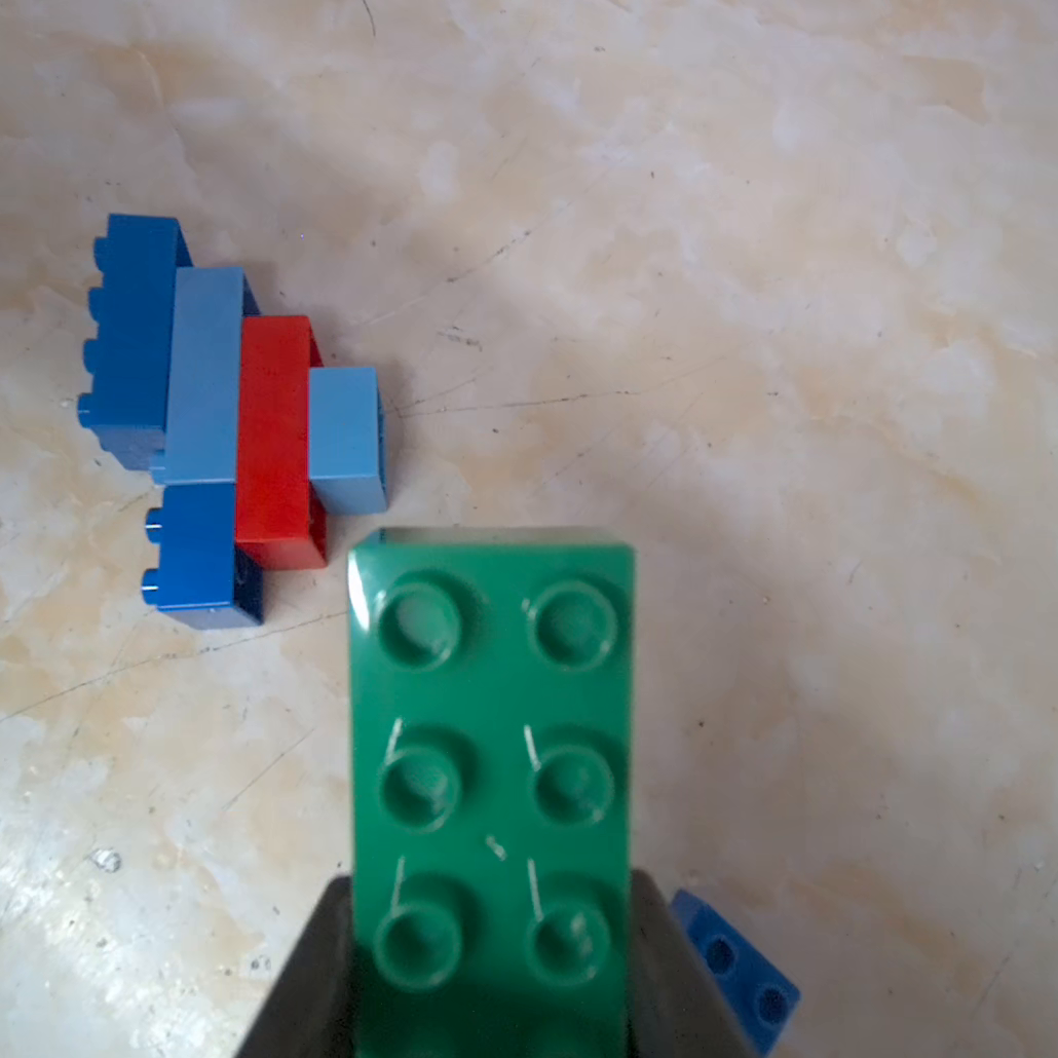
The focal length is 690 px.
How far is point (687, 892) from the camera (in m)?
0.19
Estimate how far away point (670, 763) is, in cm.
20.7
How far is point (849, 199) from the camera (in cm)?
26.7
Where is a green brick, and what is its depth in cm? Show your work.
Location: (493, 618)
Edges: (355, 829), (628, 829)
Size in the image = 628 − 355 = 273 px
Actual size ≈ 3.2 cm
Distance = focal length × actual size ÷ size in the image = 690 × 3.2 ÷ 273 = 8.1 cm
